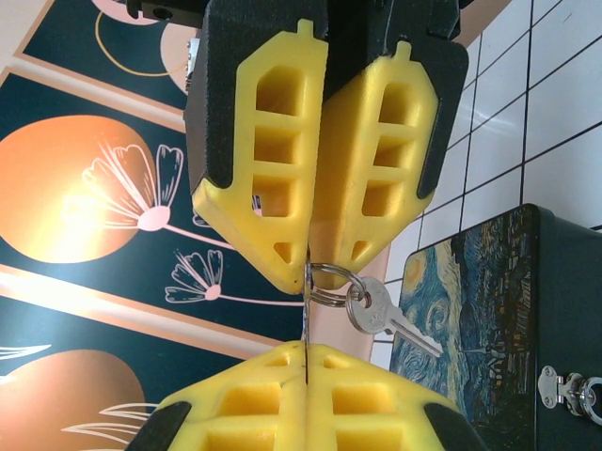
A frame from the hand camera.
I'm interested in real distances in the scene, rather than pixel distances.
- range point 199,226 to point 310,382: 23.5 in.
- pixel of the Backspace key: Backspace key not found.
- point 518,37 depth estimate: 19.2 in.
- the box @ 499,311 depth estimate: 10.1 in.
